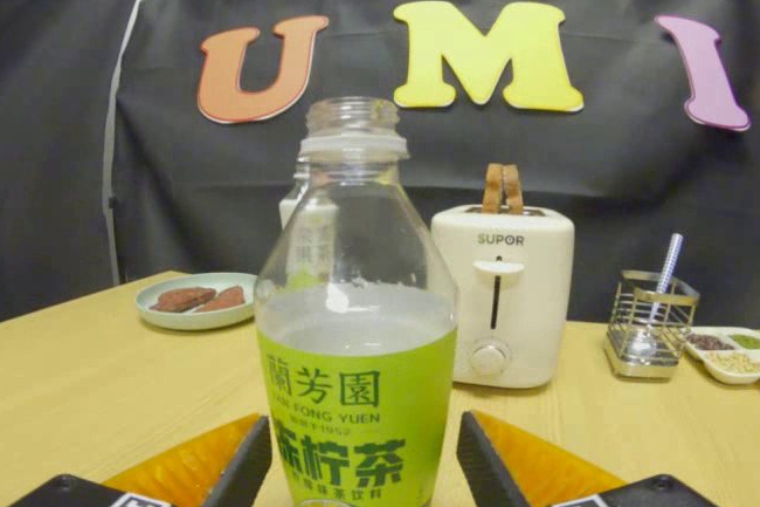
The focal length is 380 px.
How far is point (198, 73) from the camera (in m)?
0.683
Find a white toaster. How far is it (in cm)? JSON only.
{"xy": [508, 251], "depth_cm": 29.3}
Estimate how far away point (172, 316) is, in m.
0.444
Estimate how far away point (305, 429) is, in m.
0.113
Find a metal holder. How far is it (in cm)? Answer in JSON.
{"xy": [654, 307], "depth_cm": 30.9}
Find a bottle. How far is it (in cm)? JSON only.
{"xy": [357, 315], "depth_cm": 10.8}
